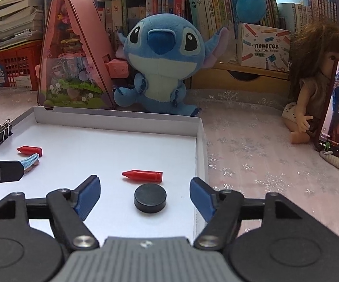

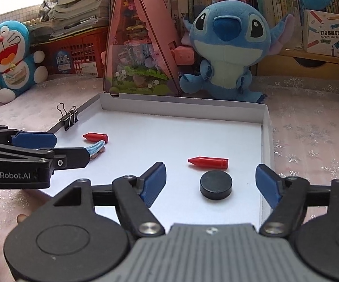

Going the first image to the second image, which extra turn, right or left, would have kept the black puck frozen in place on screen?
right
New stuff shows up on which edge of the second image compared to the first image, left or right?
left
